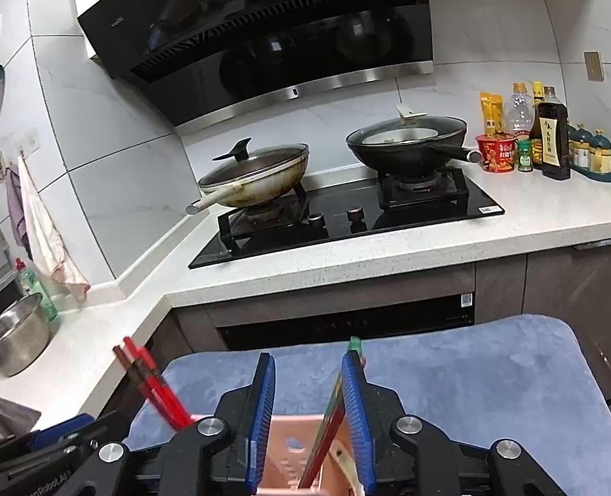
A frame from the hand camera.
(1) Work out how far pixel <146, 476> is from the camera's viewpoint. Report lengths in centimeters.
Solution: roughly 6.0 cm
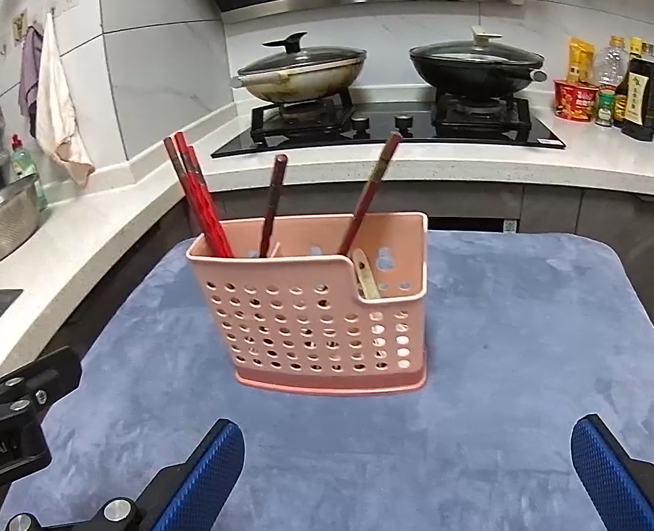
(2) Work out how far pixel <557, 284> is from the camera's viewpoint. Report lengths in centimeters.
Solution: roughly 43.2 cm
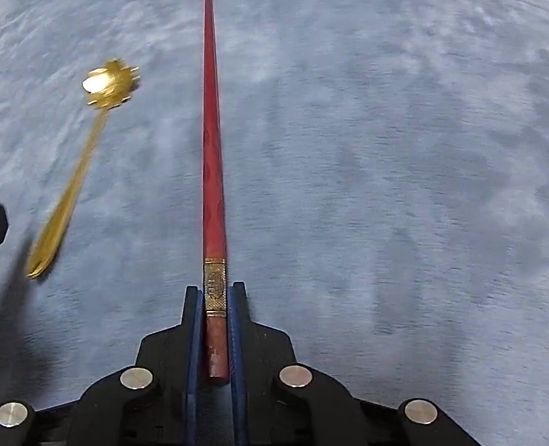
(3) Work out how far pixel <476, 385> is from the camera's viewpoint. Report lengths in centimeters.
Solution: roughly 10.9 cm
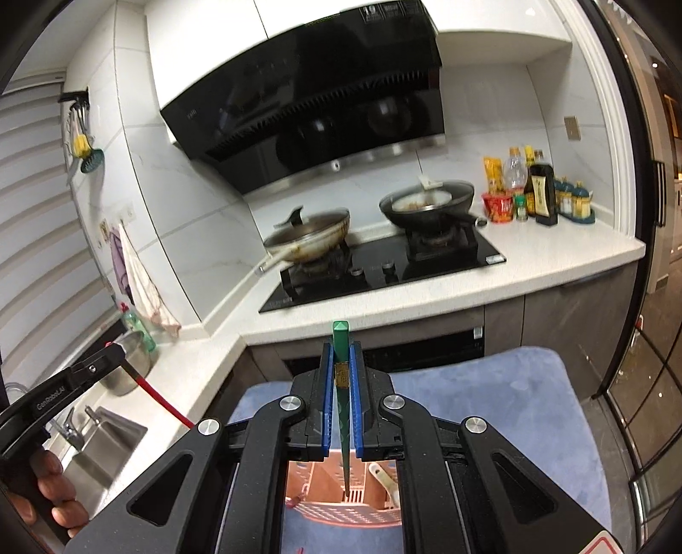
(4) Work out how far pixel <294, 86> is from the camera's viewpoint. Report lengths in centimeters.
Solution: roughly 60.0 cm
